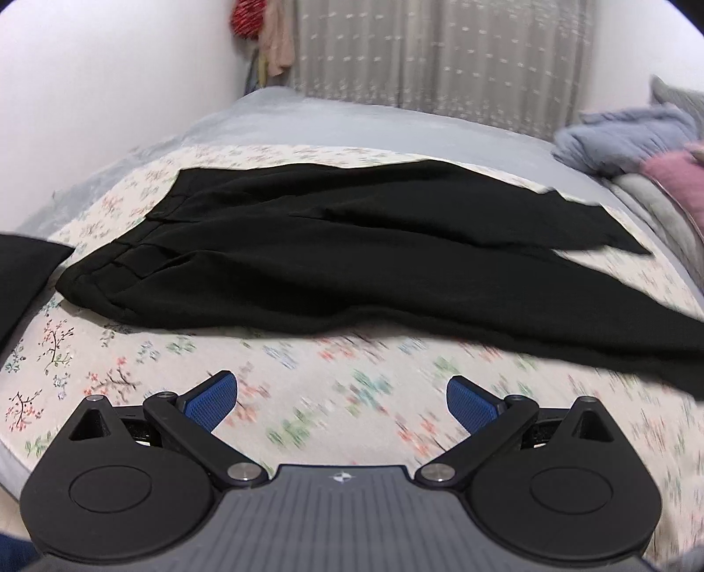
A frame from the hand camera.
camera to the floral sheet at pixel <308, 418> distance pls
Measure in centimetres. Just the number.
Answer:
23.2
As seen in the photo, which lies farther from the camera: the surface at <316, 42> or the surface at <449, 424>?
Answer:
surface at <316, 42>
Distance, the surface at <349, 48> to the floral sheet at pixel <308, 418> in centimetres? Just the number.
Answer:
234.0
What depth does the camera see the surface at <165, 406> at in centimetres? Just the number.
Answer:
8.4
From the surface at <284, 41>, how far is the surface at <316, 42> in centimetres? Just the number.
Answer:
21.7
Depth estimate for the surface at <134, 202>, please. Measure in centimetres. Just the number.
Answer:
51.5
Is the surface at <349, 48> or the surface at <477, 521> the nearer one?
Answer:
surface at <477, 521>
